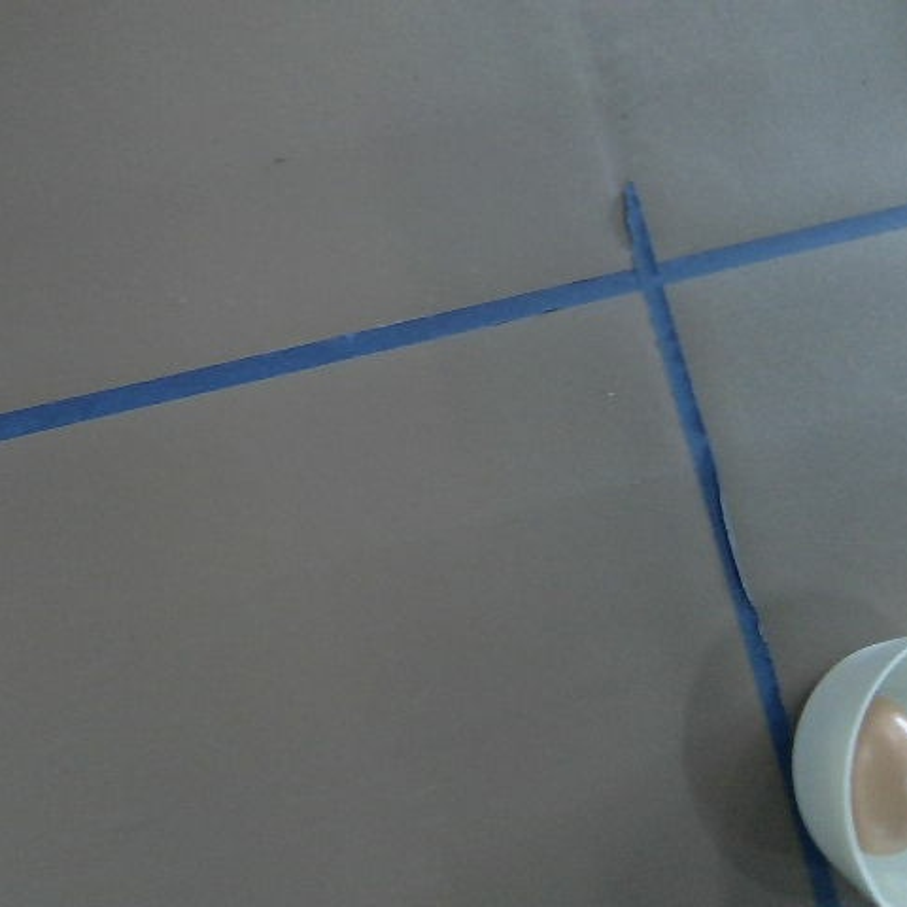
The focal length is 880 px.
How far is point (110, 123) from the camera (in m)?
0.346
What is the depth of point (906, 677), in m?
0.364
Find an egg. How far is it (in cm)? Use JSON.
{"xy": [894, 764], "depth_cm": 32.4}
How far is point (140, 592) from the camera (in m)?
0.325
